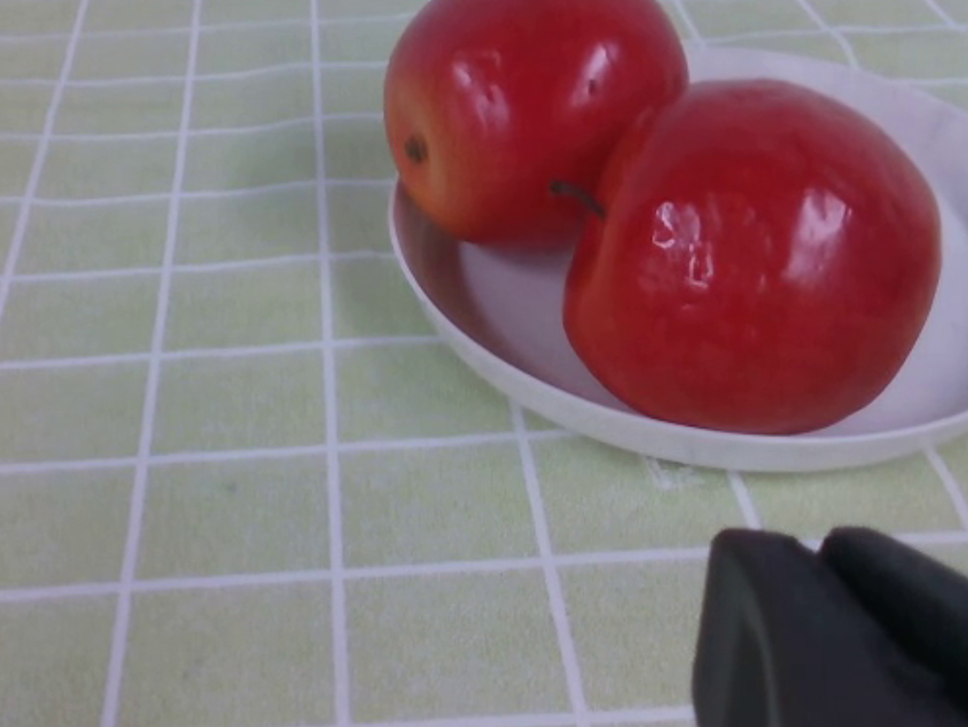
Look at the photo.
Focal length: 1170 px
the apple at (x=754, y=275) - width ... 75 mm
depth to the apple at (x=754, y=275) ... 245 mm
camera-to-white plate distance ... 332 mm
